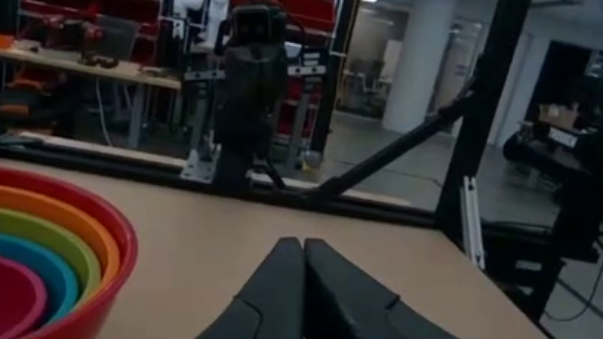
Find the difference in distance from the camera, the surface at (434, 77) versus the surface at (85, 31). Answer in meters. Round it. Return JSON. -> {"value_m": 2.3}
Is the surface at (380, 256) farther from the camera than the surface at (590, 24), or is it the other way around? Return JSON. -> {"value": "surface at (590, 24)"}
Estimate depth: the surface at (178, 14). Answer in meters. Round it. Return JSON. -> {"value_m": 3.0}
